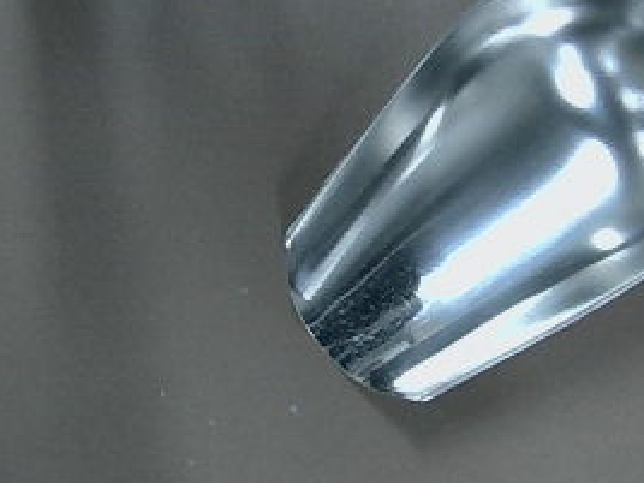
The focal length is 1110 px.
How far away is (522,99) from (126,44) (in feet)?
0.44

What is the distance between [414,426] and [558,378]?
0.163ft

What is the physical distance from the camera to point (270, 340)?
1.194 ft

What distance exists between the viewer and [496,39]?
34.5cm

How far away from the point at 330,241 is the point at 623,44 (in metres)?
0.11

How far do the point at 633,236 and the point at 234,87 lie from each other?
0.454ft

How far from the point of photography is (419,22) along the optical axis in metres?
0.38

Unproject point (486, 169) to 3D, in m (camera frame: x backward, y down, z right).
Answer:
(-0.348, -0.022, 0.051)

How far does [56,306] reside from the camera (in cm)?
36.5

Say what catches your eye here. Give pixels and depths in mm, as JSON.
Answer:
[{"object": "metal scoop", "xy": [522, 188], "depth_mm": 347}]

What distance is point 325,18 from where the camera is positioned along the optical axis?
0.38 meters

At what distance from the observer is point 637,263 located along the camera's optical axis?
33.8 cm

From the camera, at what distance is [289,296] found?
0.37 metres

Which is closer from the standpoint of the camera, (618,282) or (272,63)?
(618,282)

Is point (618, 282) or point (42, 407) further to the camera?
point (42, 407)

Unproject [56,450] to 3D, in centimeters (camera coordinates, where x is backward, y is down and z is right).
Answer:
(-35.8, 6.8, -8.7)

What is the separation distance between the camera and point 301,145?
37.3 centimetres
